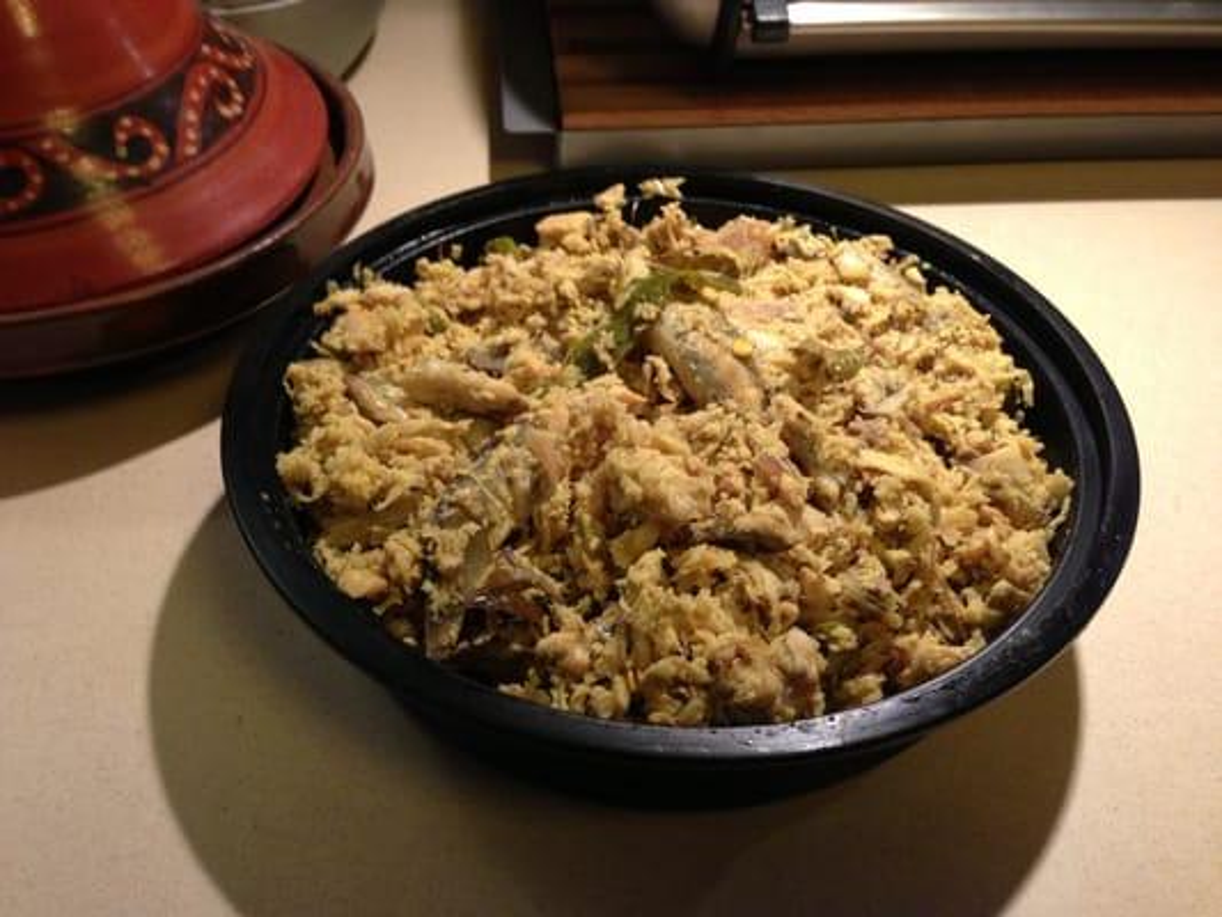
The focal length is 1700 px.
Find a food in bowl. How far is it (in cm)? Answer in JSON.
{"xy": [677, 464], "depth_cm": 42.9}
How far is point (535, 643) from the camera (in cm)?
41.5
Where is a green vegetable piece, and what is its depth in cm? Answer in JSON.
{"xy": [631, 315], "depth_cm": 47.4}
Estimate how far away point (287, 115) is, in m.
0.538
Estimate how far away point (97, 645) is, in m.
0.462
